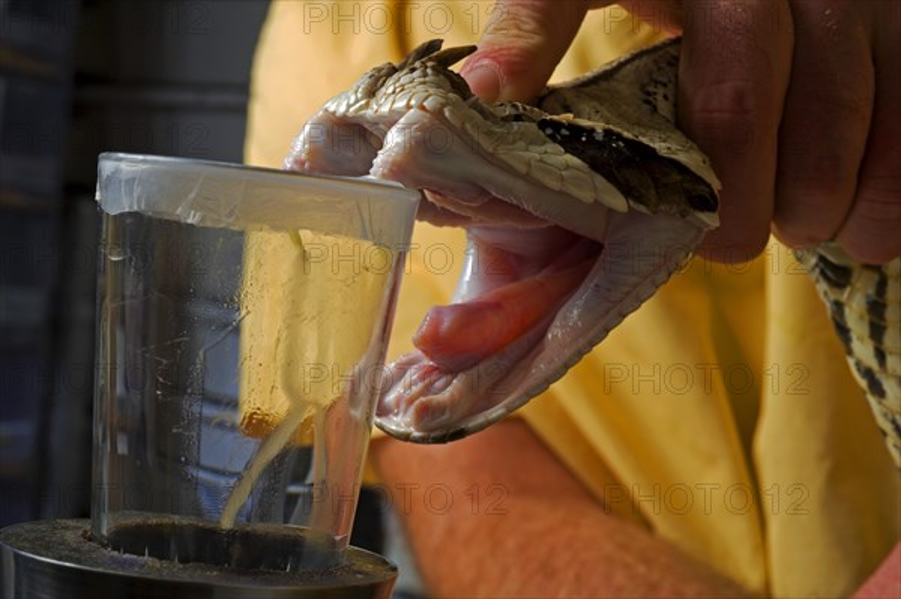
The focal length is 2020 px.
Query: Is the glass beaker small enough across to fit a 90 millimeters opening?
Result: Yes.
